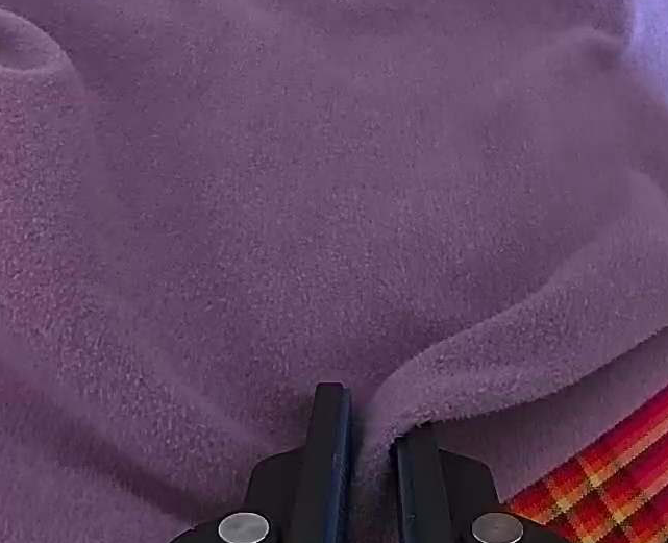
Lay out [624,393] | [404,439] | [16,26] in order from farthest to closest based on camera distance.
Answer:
[16,26] > [624,393] > [404,439]

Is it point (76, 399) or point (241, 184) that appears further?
point (241, 184)

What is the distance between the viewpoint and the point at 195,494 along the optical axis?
11.1cm

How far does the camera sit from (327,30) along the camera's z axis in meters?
0.175

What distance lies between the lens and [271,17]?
175 millimetres

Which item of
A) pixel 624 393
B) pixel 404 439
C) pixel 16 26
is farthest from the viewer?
pixel 16 26

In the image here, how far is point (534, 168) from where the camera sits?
15.7 centimetres

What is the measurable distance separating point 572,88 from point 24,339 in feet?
0.518

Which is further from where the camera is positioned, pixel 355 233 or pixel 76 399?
pixel 355 233

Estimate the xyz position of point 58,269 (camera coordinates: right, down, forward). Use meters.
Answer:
(-0.057, 0.000, 0.125)

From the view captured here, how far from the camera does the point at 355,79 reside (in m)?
0.167

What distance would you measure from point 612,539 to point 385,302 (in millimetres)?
71

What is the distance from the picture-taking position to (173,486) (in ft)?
0.365

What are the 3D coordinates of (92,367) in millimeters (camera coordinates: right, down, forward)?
(-46, 19, 116)

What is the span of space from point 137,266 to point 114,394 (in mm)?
30

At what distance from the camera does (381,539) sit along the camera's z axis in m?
0.110

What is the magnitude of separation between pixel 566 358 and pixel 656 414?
31mm

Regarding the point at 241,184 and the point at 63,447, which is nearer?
the point at 63,447

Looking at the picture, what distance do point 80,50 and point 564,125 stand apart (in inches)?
5.29

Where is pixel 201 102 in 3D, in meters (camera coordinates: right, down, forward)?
(-0.034, -0.042, 0.156)

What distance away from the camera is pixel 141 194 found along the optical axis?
14.1 centimetres

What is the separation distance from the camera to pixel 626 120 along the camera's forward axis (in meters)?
0.171

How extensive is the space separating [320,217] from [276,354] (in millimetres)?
34
